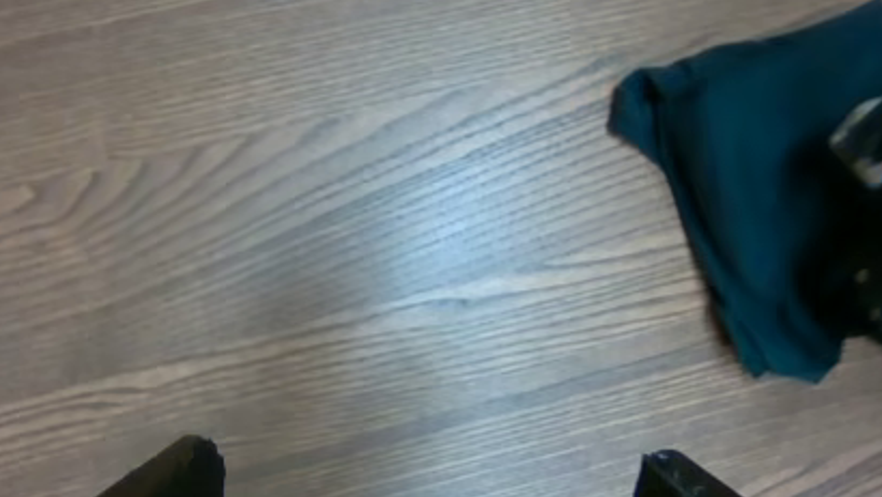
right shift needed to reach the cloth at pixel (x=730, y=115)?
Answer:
Yes
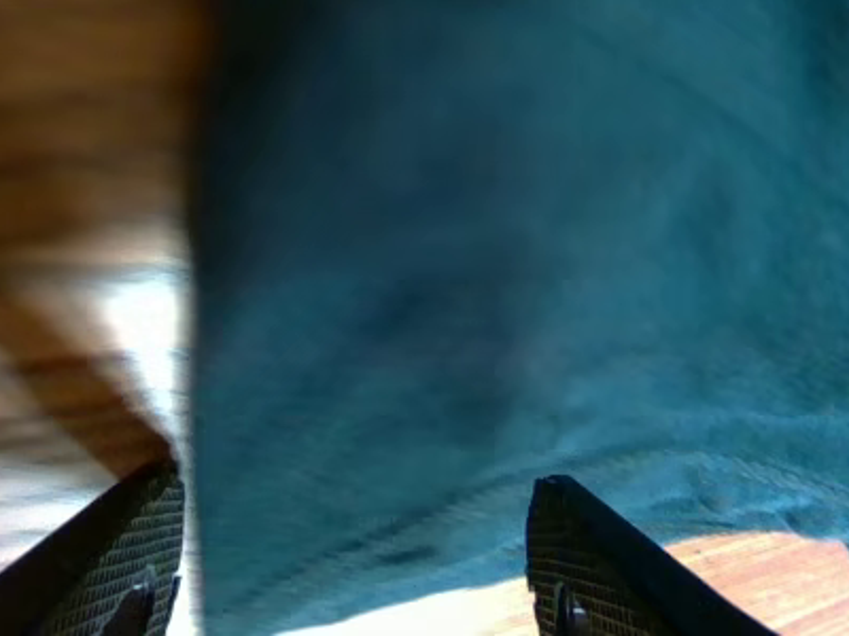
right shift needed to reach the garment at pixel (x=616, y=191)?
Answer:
Yes
